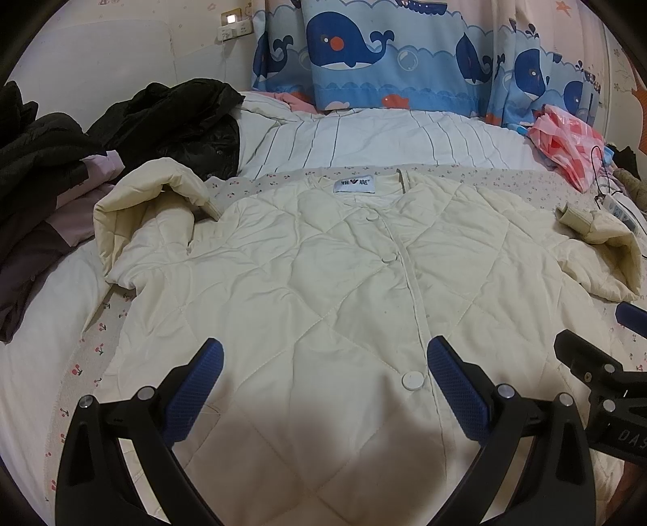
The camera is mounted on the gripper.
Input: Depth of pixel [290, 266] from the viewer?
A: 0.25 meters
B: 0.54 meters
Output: A
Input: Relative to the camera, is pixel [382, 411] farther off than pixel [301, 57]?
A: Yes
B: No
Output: B
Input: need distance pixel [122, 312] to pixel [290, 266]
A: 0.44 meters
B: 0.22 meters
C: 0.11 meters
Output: B
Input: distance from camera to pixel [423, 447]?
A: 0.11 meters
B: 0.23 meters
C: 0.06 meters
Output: A
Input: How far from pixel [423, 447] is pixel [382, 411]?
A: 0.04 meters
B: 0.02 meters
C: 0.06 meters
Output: A
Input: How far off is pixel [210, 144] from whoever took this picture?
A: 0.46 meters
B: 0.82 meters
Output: A
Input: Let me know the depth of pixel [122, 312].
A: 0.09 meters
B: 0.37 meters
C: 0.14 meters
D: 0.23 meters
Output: D
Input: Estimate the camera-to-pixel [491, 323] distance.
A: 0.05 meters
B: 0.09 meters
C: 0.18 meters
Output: C
